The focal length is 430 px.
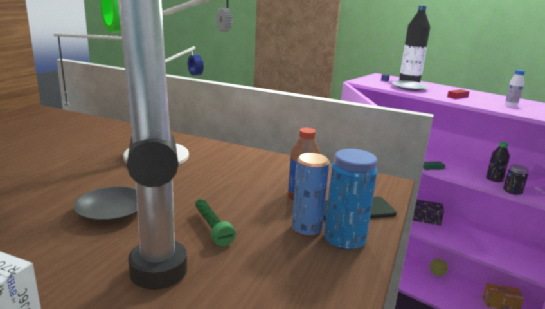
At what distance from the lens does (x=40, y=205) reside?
0.781 metres

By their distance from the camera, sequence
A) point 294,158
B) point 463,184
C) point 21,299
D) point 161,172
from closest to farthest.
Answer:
point 21,299
point 161,172
point 294,158
point 463,184

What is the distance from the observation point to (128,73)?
497mm

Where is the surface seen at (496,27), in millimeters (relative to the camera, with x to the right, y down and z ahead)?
(1275, -723, 2460)

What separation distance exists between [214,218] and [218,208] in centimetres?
9.1

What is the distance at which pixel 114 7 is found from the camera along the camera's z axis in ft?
3.040

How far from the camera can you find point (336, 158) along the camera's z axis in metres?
0.669

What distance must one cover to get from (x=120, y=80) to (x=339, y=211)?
944mm

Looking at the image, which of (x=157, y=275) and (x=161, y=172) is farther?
(x=157, y=275)

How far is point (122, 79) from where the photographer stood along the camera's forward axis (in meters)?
1.348

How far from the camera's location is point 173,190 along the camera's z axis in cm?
86.7

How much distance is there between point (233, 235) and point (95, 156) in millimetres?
483

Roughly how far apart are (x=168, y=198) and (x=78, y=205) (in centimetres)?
27.7

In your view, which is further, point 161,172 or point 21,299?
point 161,172

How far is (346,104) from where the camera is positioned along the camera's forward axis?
1099 millimetres

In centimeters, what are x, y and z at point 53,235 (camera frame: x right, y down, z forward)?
(-35.2, 13.1, 69.4)

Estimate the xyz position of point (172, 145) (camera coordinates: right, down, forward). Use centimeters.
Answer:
(-12.5, -1.1, 54.1)

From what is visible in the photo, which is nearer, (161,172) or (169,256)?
(161,172)

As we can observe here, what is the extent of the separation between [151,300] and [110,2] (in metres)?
0.727

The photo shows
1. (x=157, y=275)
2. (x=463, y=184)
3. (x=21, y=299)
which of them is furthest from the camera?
(x=463, y=184)

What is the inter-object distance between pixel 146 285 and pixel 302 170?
28.8 centimetres

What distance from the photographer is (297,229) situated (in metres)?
0.735

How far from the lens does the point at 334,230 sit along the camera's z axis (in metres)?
0.695
